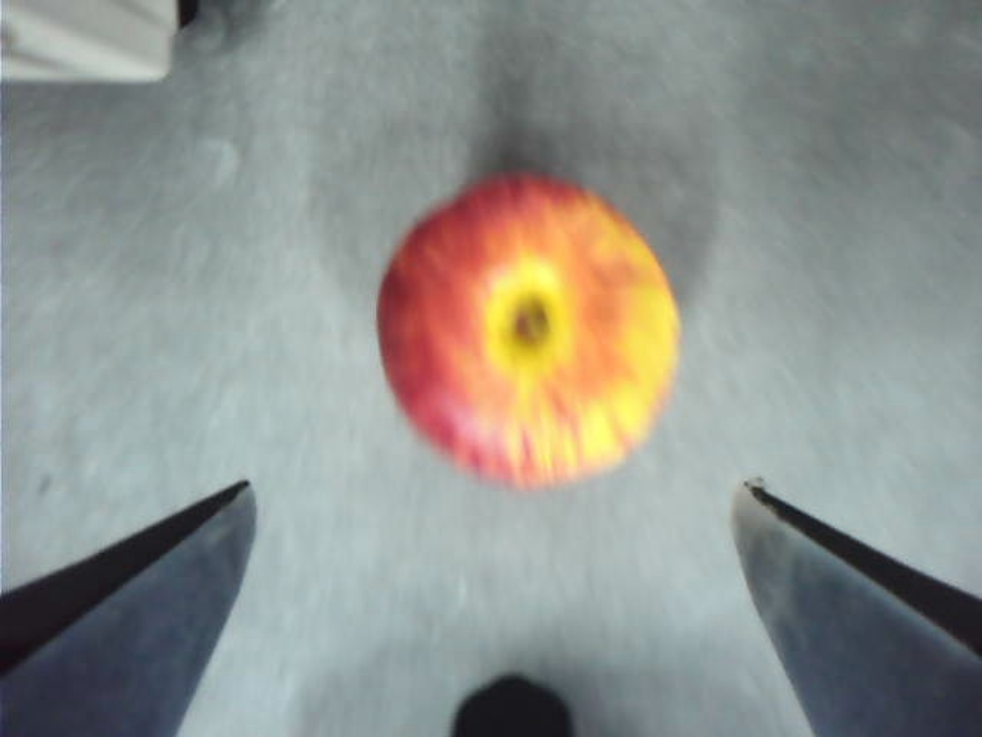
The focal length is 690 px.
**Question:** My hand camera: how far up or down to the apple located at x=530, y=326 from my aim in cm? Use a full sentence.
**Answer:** In the gripper frame, the vertical correction needed to align with the apple located at x=530, y=326 is 2.5 centimetres up.

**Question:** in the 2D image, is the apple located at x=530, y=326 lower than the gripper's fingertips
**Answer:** No.

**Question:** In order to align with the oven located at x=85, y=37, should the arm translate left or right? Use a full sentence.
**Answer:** In the photo, the oven located at x=85, y=37 is found to the left of the gripper.

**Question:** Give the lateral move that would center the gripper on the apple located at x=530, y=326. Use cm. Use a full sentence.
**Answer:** Centering the tool tip on the apple located at x=530, y=326 calls for a sideways translation of 0.6 centimetres to the right.

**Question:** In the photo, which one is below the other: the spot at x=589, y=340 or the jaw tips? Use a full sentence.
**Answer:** The jaw tips appear below the spot at x=589, y=340 in the photo.

